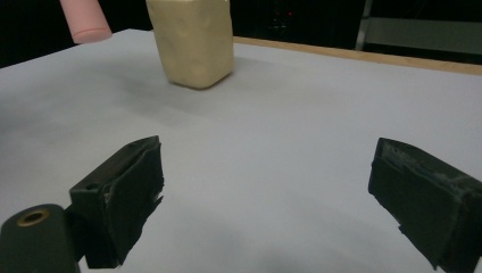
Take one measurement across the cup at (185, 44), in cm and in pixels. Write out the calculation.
Real size ≈ 10.0 cm
Opposite edges: (156, 44), (232, 44)
Size in the image = 232 − 156 = 76 px
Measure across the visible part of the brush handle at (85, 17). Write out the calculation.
Real size ≈ 3.1 cm
Opposite edges: (68, 24), (103, 12)
Size in the image = √((103 − 68)² + (24 − 12)²) = 37 px
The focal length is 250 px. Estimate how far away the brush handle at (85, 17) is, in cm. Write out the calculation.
Distance = focal length × real size / size in the image = 250 × 3.1 / 37 = 20.9 cm
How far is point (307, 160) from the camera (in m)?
0.214
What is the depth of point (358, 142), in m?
0.228
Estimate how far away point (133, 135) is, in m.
0.263
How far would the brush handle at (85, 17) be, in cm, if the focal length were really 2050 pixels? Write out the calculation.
Distance = focal length × real size / size in the image = 2050 × 3.1 / 37 = 171.8 cm
